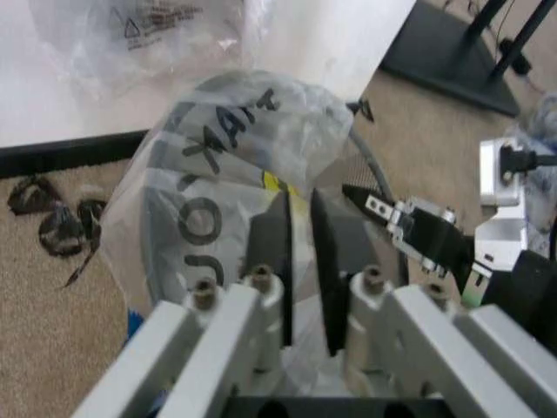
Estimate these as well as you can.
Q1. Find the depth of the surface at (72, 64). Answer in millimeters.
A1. 315 mm from the camera.

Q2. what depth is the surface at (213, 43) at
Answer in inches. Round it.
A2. It's roughly 16 in from the lens.

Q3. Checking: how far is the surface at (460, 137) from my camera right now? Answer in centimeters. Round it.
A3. The camera is 101 cm from the surface at (460, 137).

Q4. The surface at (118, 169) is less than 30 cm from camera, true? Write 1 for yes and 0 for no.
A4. 0

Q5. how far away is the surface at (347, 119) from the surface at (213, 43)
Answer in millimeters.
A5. Straight line: 242 mm.

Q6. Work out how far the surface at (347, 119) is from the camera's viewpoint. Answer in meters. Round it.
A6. Estimated at 0.29 m.

